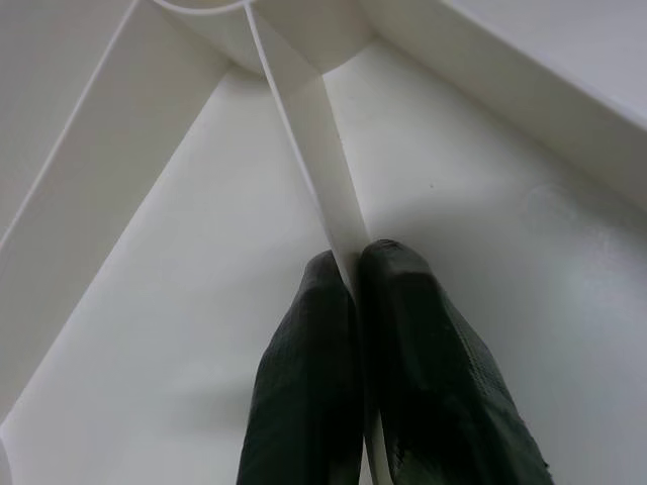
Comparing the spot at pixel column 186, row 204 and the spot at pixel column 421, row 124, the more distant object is the spot at pixel column 186, row 204.
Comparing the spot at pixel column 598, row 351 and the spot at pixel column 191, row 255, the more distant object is the spot at pixel column 191, row 255.
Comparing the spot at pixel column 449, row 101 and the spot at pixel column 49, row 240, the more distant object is the spot at pixel column 49, row 240.
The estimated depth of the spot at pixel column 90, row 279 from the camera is 5.9 in.
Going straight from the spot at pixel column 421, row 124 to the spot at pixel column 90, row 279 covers 5.0 in.
